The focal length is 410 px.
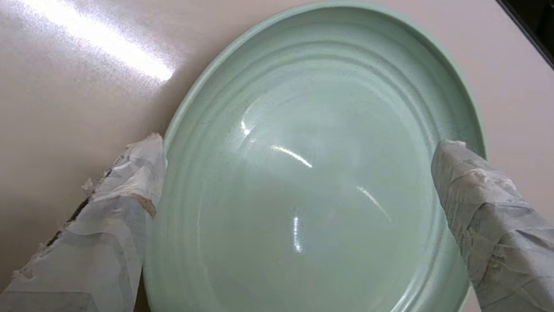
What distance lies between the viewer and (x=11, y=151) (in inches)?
5.54

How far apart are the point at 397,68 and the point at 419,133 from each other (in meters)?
0.04

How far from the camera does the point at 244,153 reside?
6.95 inches

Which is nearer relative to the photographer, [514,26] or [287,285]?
[287,285]

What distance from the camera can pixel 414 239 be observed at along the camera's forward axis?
0.23 m

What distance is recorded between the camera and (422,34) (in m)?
0.20

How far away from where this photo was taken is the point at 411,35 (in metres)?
0.20

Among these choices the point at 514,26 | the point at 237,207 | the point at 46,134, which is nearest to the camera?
the point at 46,134

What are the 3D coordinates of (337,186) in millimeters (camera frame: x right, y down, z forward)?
(30, 15, 202)

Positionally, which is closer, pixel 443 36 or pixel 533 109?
pixel 443 36

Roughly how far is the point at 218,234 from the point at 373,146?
9.0 centimetres

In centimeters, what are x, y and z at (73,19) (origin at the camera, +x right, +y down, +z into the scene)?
(-7.4, -4.9, 14.8)

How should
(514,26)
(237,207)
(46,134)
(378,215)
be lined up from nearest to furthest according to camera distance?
(46,134) → (237,207) → (378,215) → (514,26)

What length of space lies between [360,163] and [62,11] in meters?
0.14

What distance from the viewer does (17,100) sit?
0.462ft

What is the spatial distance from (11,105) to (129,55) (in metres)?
0.04

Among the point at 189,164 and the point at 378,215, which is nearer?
the point at 189,164

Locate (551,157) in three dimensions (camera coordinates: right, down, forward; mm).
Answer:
(215, 2, 325)

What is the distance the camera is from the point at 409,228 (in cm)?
22.7

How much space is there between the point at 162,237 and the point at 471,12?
229 mm

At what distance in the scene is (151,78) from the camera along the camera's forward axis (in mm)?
164

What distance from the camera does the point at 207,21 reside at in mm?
174

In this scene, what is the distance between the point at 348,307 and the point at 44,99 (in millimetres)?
173
